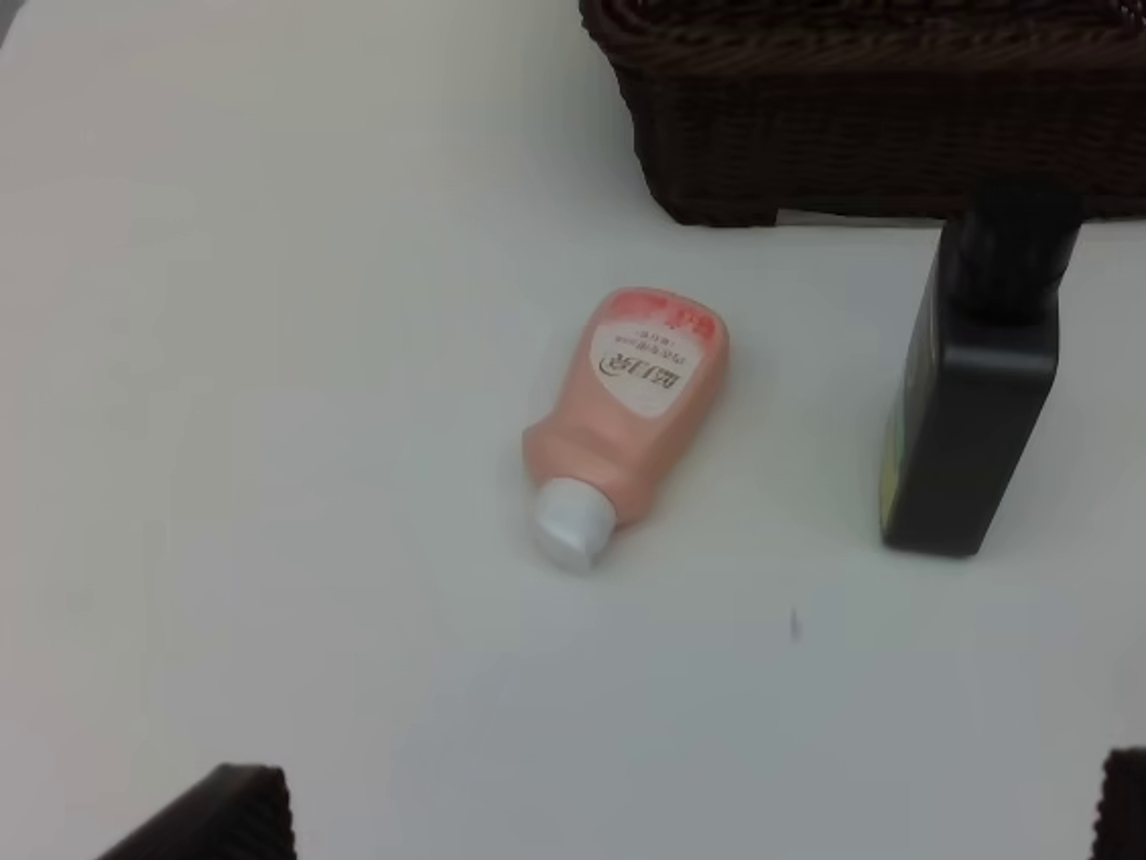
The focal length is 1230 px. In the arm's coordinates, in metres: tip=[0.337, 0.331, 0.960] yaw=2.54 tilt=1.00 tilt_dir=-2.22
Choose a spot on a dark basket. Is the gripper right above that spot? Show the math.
Dark basket: at (823, 106)
Going straight down, the gripper lands: below the picture
Gap right in the picture ~ 0.074 m
Gap up in the picture ~ 0.339 m
Picture right, in the arm's axes = (cos(yaw), sin(yaw)) = (cos(2.54), sin(2.54)) = (-0.824, 0.566)
Picture up, in the arm's axes = (-sin(yaw), cos(yaw)) = (-0.566, -0.824)
Move = gap right * picture right + gap up * picture up = 0.074 * (-0.824, 0.566) + 0.339 * (-0.566, -0.824) = (-0.253, -0.237) m
Target = tip + move = (0.337, 0.331) + (-0.253, -0.237) = (0.084, 0.094) m
Distance to move = sqrt((-0.253)**2 + (-0.237)**2) = 0.347 m
Lined up (within 0.02 m)? 0.347 >= 0.02, so no
